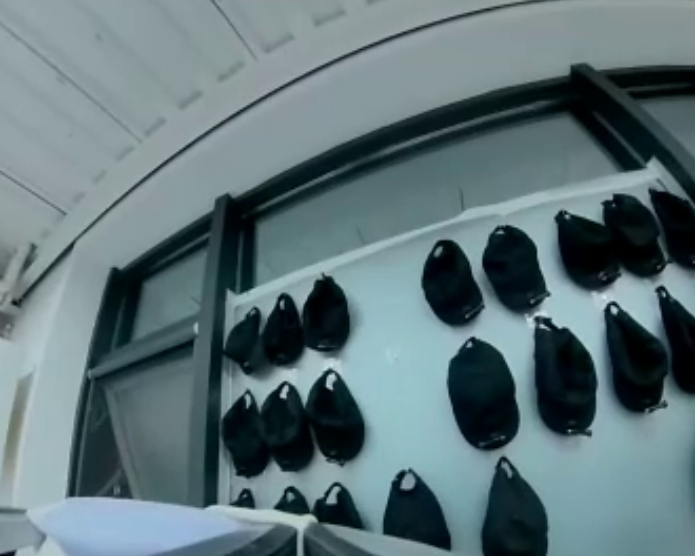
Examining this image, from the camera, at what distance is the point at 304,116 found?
1301 mm

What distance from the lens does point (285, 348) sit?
97.3 cm

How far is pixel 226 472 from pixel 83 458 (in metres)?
0.922

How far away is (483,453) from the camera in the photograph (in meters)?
0.652

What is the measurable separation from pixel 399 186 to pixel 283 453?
1111 millimetres

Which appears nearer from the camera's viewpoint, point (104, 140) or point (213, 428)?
point (213, 428)

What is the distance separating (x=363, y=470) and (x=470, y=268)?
613mm

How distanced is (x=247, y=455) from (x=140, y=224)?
4.563 ft

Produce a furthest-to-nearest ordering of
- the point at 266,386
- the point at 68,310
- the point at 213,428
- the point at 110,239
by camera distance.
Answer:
the point at 110,239 > the point at 68,310 > the point at 266,386 > the point at 213,428

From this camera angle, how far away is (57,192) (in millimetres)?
1528

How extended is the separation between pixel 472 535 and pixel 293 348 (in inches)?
28.64

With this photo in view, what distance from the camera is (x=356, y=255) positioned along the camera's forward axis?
112.7 centimetres

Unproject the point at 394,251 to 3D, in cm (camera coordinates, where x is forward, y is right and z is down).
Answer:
(107.4, 15.6, -8.8)

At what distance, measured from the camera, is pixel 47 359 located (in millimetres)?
1119

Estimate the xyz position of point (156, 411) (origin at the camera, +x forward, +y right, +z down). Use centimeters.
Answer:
(119.4, -87.5, 57.9)

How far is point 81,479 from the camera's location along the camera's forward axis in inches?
37.46

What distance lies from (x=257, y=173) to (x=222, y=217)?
0.870 ft

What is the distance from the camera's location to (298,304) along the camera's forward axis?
1.090m

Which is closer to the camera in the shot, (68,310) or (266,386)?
(266,386)

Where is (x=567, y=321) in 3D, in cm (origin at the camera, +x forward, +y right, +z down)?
(74.8, 56.9, 8.3)

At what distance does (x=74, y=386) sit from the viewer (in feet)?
3.922

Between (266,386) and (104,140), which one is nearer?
(266,386)

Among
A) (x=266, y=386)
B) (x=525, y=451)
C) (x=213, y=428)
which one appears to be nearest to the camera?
(x=525, y=451)
